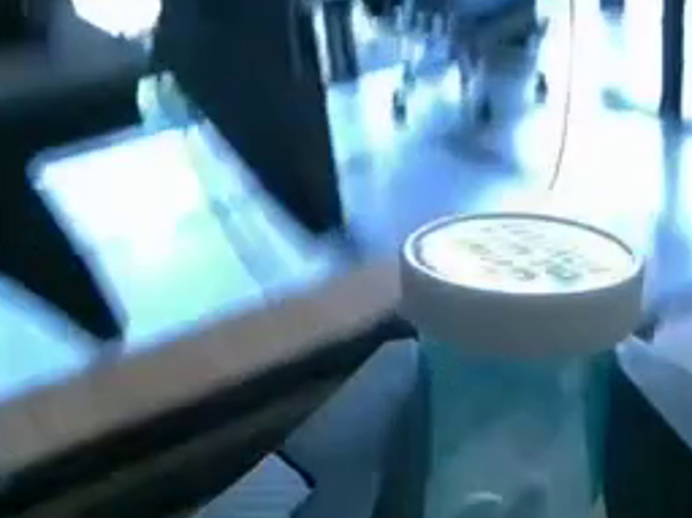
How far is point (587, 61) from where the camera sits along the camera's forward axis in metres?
3.554

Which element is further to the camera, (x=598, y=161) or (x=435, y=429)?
(x=598, y=161)

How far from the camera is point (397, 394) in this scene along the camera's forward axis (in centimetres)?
8.6

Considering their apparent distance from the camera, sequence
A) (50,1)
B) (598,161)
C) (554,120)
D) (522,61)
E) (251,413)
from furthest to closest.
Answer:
(522,61) → (554,120) → (598,161) → (251,413) → (50,1)

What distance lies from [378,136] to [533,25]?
78.7cm

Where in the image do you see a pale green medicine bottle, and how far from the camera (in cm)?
(503,451), 9.0 cm

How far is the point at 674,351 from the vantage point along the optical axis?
298mm

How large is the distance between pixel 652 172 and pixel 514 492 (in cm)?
274.1

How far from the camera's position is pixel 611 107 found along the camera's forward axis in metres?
3.135

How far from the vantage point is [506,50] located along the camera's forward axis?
3386 millimetres

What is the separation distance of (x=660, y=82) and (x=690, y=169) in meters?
0.554

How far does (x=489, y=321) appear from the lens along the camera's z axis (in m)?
0.086

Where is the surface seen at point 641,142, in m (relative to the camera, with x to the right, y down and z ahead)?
(0.991, -0.390, 2.838)

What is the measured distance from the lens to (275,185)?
209mm

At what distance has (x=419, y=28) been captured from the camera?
3296 mm

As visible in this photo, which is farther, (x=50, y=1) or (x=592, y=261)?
(x=50, y=1)

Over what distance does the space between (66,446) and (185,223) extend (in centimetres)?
231.8

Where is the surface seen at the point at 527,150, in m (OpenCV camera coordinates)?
(0.620, -0.369, 2.916)

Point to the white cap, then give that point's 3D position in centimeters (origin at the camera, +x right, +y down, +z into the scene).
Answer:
[522, 272], at (1.8, 0.1, 8.8)
